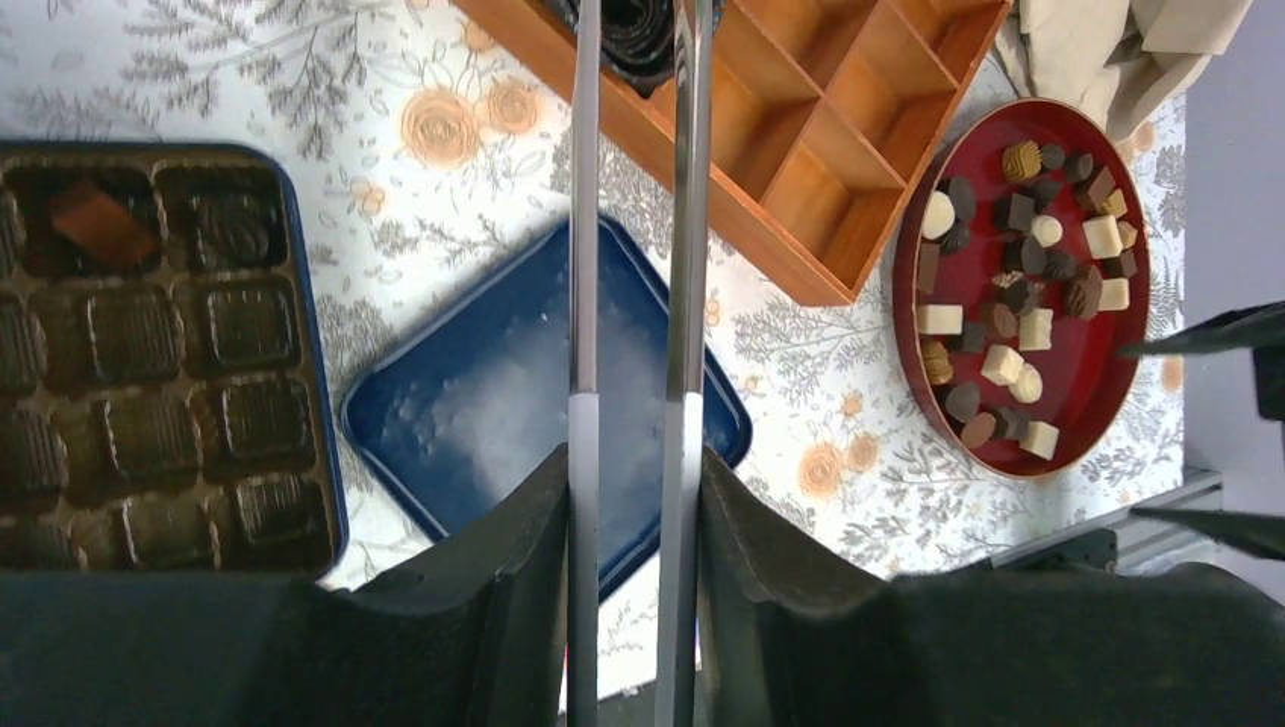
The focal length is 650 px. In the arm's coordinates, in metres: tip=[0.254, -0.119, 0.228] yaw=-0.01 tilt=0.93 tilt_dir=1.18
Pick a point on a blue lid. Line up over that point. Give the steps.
Blue lid: at (452, 415)
Where the gripper would land: (456, 395)
Error right in the image ≈ -0.002 m
Error up in the image ≈ -0.010 m
Image right, in the arm's axes = (cos(yaw), sin(yaw)) = (cos(-0.01), sin(-0.01)) = (1.000, -0.010)
Image up, in the arm's axes = (-sin(yaw), cos(yaw)) = (0.010, 1.000)
Move = error right × image right + error up × image up = -0.002 × (1.000, -0.010) + (-0.010) × (0.010, 1.000) = (-0.002, -0.010) m
New position = tip + move = (0.254, -0.119) + (-0.002, -0.010) = (0.252, -0.129) m
Distance to move = √((-0.002)² + (-0.010)²) = 0.010 m
Lined up before moving (within 0.02 m)? 0.010 < 0.02, so yes
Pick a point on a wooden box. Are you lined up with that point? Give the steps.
Wooden box: at (823, 94)
Where the gripper would land: (456, 395)
Error right in the image ≈ 0.200 m
Error up in the image ≈ 0.174 m
Image right, in the arm's axes = (cos(yaw), sin(yaw)) = (cos(-0.01), sin(-0.01)) = (1.000, -0.010)
Image up, in the arm's axes = (-sin(yaw), cos(yaw)) = (0.010, 1.000)
Move = error right × image right + error up × image up = 0.200 × (1.000, -0.010) + 0.174 × (0.010, 1.000) = (0.202, 0.172) m
New position = tip + move = (0.254, -0.119) + (0.202, 0.172) = (0.456, 0.053) m
Distance to move = √(0.202² + 0.172²) = 0.265 m
Lined up (within 0.02 m)? 0.265 ≥ 0.02, so no
